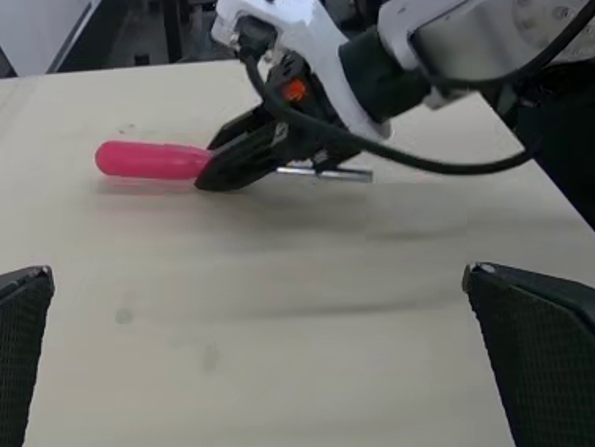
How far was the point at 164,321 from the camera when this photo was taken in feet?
0.998

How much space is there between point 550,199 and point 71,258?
0.279 metres

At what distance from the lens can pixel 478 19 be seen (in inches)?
11.80

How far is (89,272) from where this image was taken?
0.341m

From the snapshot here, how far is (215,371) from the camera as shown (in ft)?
0.905

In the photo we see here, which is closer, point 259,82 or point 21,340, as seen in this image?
point 21,340

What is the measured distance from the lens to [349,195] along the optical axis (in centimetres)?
39.3

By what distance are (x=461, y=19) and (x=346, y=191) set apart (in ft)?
0.421

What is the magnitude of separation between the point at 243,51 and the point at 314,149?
65 mm

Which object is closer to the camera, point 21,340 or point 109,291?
point 21,340

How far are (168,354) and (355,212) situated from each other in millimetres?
147

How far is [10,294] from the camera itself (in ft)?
0.263

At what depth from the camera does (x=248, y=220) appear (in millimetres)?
376

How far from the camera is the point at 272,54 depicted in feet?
1.107

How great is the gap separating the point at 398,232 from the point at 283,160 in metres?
0.076

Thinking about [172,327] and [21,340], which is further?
[172,327]

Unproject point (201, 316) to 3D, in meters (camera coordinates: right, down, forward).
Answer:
(-0.048, 0.046, 0.307)

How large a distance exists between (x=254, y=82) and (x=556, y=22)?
0.141 meters

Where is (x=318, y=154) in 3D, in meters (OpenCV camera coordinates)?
(0.010, -0.039, 0.355)

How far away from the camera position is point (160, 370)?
0.277 m

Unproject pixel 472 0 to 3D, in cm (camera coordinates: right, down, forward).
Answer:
(7.9, -10.2, 30.0)
